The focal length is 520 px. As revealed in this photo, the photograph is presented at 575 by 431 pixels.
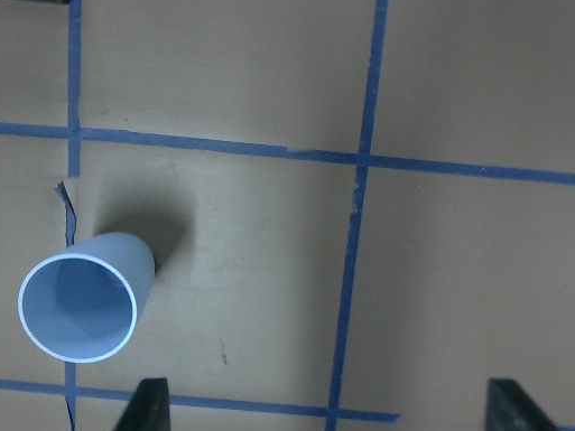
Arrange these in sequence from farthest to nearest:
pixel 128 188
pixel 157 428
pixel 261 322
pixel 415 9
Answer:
pixel 261 322 > pixel 128 188 > pixel 415 9 > pixel 157 428

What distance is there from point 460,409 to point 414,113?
0.278 meters

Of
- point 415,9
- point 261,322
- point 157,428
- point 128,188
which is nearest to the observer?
point 157,428

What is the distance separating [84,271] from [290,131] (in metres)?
0.209

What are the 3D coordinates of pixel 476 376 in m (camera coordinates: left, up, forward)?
(-0.174, -0.149, 0.483)

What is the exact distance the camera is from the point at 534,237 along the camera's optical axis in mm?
454

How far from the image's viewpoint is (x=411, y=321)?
47.0 centimetres

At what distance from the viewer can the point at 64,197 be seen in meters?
0.439

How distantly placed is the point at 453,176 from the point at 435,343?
0.153m

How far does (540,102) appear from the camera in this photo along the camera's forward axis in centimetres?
42.8

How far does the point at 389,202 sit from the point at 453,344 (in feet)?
0.480

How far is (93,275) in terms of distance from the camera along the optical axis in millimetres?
445

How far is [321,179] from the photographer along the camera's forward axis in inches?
17.32

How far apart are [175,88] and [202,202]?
3.78 inches

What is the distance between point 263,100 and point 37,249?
23.4 centimetres

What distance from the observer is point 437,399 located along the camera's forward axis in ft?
1.598

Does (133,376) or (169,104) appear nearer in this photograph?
(169,104)

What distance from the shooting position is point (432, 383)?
0.484m

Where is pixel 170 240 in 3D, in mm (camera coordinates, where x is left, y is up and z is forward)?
(101, -21, 450)

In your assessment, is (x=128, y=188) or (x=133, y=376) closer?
(x=128, y=188)

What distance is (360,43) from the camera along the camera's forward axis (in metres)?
0.416

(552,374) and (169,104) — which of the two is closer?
(169,104)

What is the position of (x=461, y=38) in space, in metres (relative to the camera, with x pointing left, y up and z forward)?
(-0.140, 0.142, 0.416)
